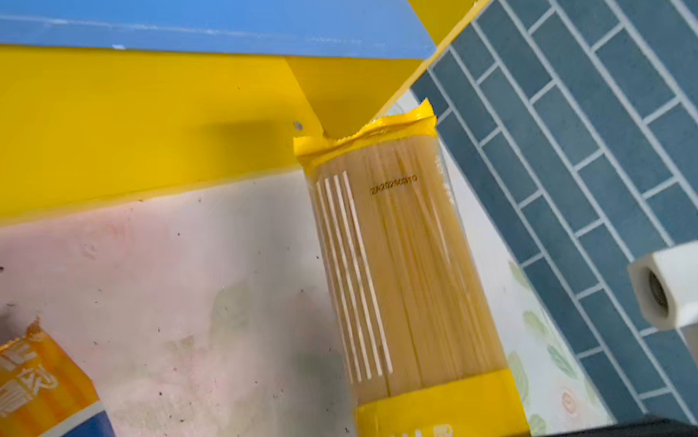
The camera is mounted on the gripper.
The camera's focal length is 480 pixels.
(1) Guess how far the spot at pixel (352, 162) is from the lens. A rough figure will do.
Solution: Around 26 cm
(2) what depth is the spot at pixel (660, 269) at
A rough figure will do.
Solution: Around 19 cm
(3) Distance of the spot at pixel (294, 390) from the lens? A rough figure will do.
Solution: Around 33 cm
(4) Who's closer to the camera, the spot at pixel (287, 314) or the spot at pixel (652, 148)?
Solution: The spot at pixel (287, 314)
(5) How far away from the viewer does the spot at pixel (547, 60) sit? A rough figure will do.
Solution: Around 58 cm
